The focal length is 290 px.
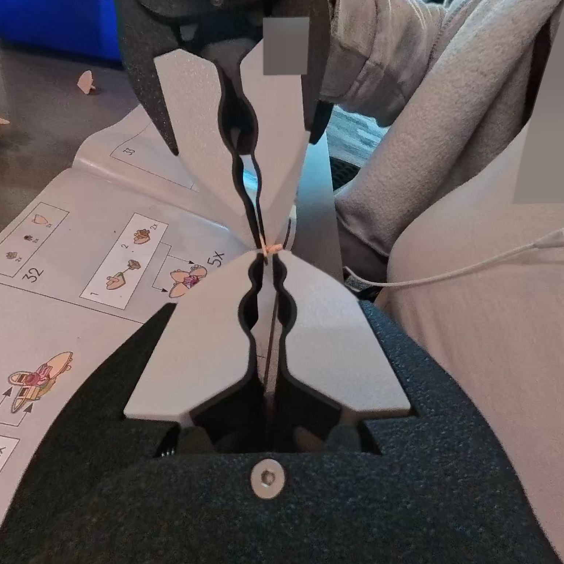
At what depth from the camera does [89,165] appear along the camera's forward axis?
20.7 cm

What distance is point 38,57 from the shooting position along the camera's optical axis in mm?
261

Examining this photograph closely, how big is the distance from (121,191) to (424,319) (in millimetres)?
220

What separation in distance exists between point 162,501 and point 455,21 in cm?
35.4

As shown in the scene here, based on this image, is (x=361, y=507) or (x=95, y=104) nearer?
(x=361, y=507)

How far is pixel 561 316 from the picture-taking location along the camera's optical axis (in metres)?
0.11

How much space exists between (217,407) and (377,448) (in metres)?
0.03

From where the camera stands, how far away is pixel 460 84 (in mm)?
217

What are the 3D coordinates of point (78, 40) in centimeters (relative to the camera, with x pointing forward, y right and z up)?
(26.6, -19.6, 23.2)

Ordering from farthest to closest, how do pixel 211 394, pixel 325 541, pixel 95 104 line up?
pixel 95 104 > pixel 211 394 > pixel 325 541

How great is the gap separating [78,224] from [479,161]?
0.30 meters

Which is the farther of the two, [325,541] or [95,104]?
[95,104]

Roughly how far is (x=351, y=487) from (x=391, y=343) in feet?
0.13

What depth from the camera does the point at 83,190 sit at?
198 mm

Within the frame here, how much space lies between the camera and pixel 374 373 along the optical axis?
0.241 feet

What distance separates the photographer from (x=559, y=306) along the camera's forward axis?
114mm

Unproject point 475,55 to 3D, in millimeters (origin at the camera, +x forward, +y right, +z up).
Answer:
(208, 134, 158)

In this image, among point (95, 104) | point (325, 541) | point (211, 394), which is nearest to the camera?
point (325, 541)

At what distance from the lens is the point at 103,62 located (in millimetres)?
297

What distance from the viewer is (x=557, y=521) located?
0.12m

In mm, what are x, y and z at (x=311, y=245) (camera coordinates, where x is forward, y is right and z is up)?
(265, 25, 34)

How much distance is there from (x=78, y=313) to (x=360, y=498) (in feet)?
0.54
